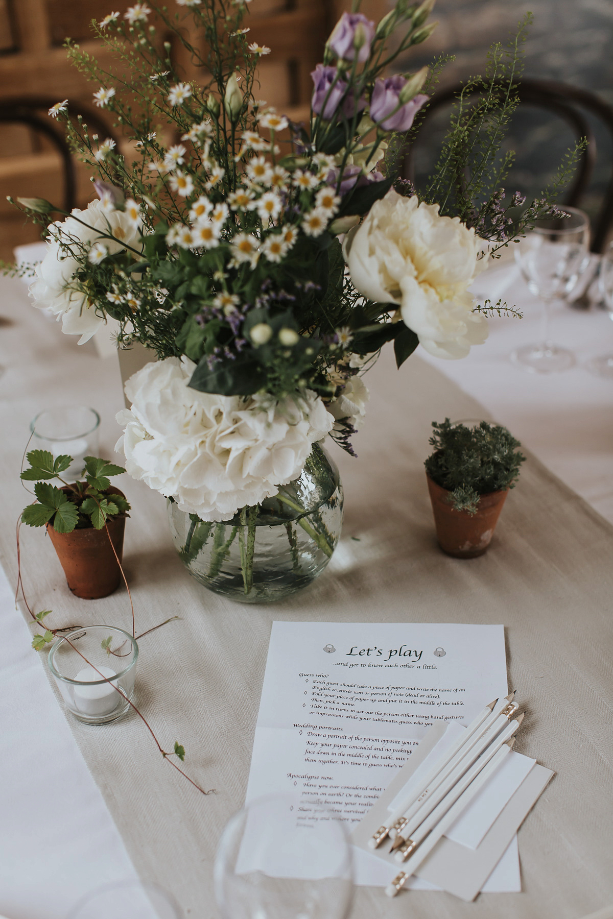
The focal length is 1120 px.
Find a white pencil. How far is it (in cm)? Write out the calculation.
Pixel: (448, 820)
Edges: (388, 895), (512, 741)
Apparent span = √((512 - 388)² + (895 - 741)²) = 198 px
True span ≈ 14.4 cm
Depth = focal length · true span / apparent span = 1120 · 14.4 / 198 = 81.5 cm
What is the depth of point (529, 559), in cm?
106.0
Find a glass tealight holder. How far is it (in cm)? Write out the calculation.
Pixel: (95, 672)
Edges: (90, 626), (101, 723)
Apparent span = √((101 - 90)² + (723 - 626)²) = 98 px
True span ≈ 8.0 cm
Depth = focal length · true span / apparent span = 1120 · 8.0 / 98 = 91.4 cm
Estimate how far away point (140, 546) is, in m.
1.083
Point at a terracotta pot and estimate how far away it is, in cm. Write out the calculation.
Pixel: (91, 556)
Edges: (84, 599), (111, 485)
Apparent span = √((111 - 84)² + (599 - 485)²) = 117 px
True span ≈ 10.5 cm
Depth = focal length · true span / apparent span = 1120 · 10.5 / 117 = 100.5 cm
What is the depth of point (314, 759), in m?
0.881
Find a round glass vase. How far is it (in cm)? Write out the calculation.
Pixel: (267, 537)
Edges: (190, 573), (341, 501)
Apparent span = √((341 - 190)² + (573 - 501)²) = 167 px
True span ≈ 14.6 cm
Depth = focal length · true span / apparent span = 1120 · 14.6 / 167 = 97.9 cm
